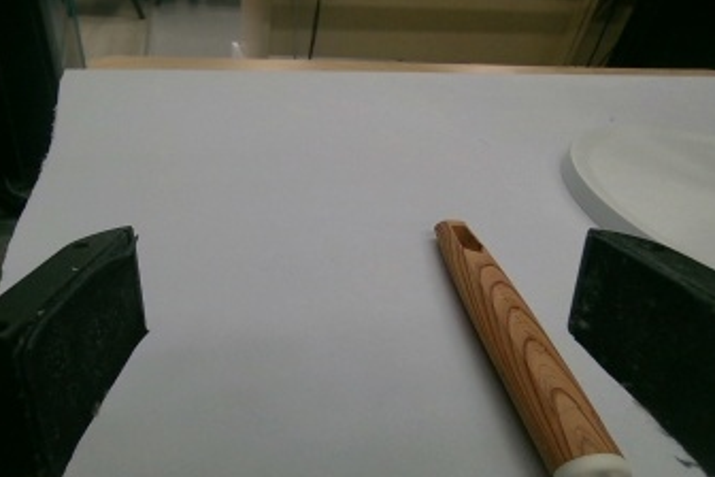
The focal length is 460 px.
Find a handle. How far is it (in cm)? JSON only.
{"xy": [586, 463], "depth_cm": 12.4}
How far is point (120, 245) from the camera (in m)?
0.084
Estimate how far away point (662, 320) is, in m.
0.070
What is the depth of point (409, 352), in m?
0.171
